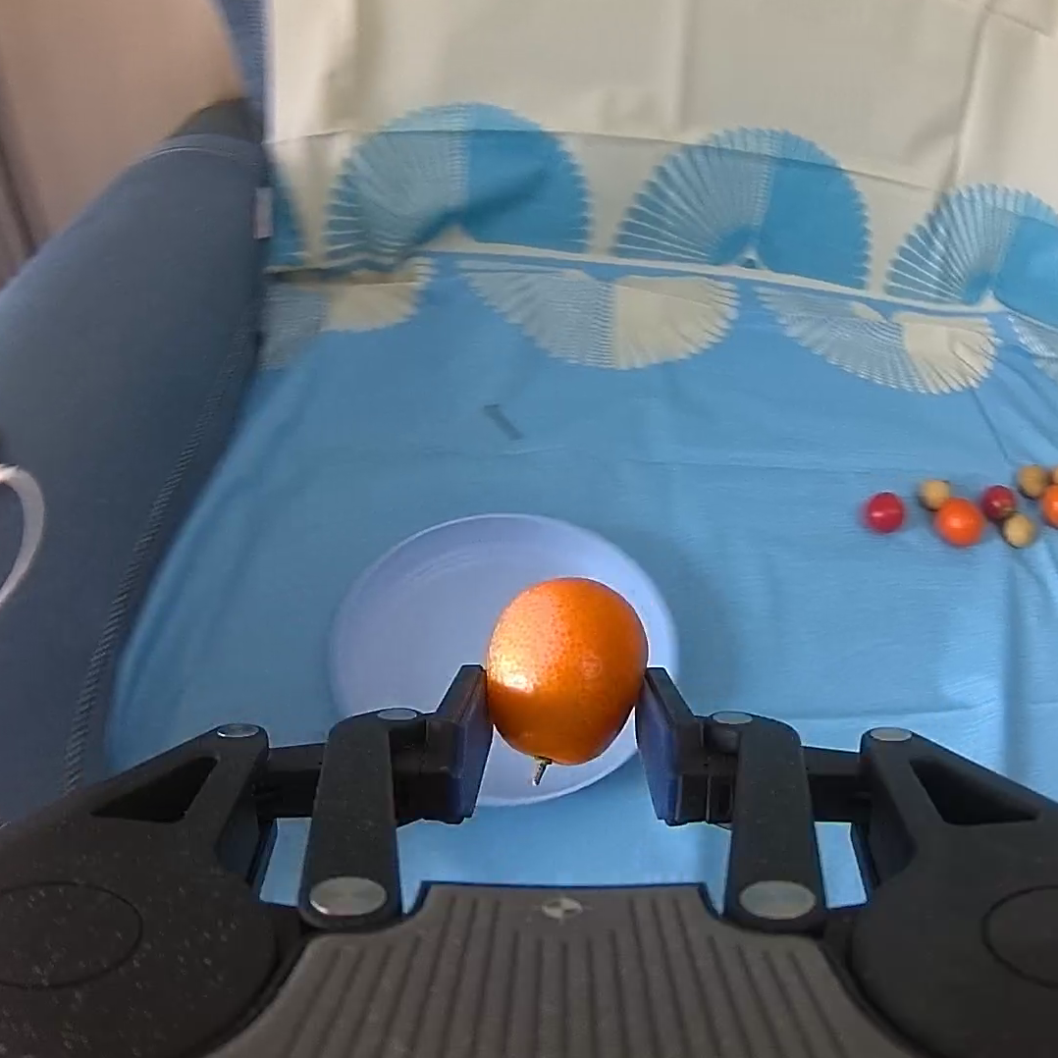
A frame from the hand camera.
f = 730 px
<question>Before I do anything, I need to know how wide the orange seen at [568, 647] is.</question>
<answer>About 2.9 centimeters</answer>
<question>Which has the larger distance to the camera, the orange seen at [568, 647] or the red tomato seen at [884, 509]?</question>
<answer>The red tomato</answer>
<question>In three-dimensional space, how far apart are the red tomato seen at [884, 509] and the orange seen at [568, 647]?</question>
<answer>About 43.4 centimeters</answer>
